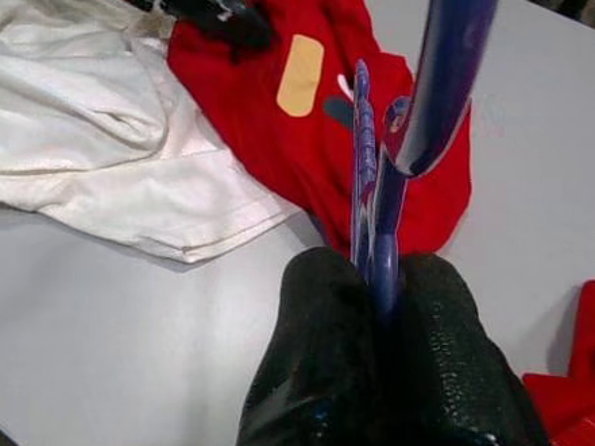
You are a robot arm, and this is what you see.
The surface at (537,228) is at a depth of 347 millimetres.
The surface at (205,334) appears at a camera distance of 251 millimetres.
Comparing how far the surface at (182,314) and the surface at (0,109) are from the camera, the nearer is the surface at (182,314).
Along the camera's viewing axis, the surface at (213,303) is 264 millimetres out.
The distance between the lens and the surface at (105,69) is 343 millimetres.
In camera coordinates, the surface at (99,163) has a depth of 304 millimetres.
